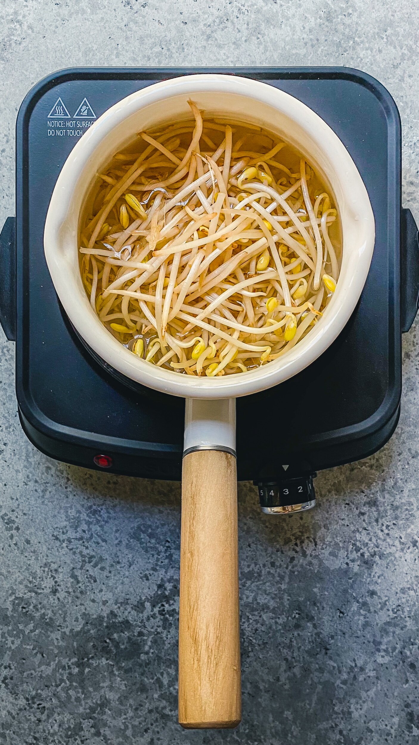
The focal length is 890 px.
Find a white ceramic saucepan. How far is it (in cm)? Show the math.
Position in the image: (206, 392)
Edges: (206, 723), (210, 74)
Span in the image = sqrt((210 - 206)**2 + (723 - 74)**2) = 649 px
Real span ~ 32.4 cm
Depth = focal length * real span / span in the image = 890 * 32.4 / 649 = 44.4 cm
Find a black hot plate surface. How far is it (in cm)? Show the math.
Position in the image: (147, 417)
Edges: (16, 292), (398, 316)
Span in the image = sqrt((398 - 16)**2 + (316 - 292)**2) = 383 px
Real span ~ 23.2 cm
Depth = focal length * real span / span in the image = 890 * 23.2 / 383 = 53.9 cm
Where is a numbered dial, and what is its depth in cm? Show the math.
Position in the image: (287, 495)
Edges: (259, 498), (314, 492)
Span in the image = sqrt((314 - 259)**2 + (498 - 492)**2) = 55 px
Real span ~ 3.4 cm
Depth = focal length * real span / span in the image = 890 * 3.4 / 55 = 55.0 cm
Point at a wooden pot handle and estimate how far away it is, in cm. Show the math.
Position in the image: (208, 593)
Edges: (208, 450), (208, 725)
Span in the image = 725 - 450 = 275 px
Real span ~ 13.6 cm
Depth = focal length * real span / span in the image = 890 * 13.6 / 275 = 44.0 cm
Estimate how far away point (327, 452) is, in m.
0.548
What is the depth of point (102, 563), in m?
0.609
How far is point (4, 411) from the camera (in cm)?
61.7
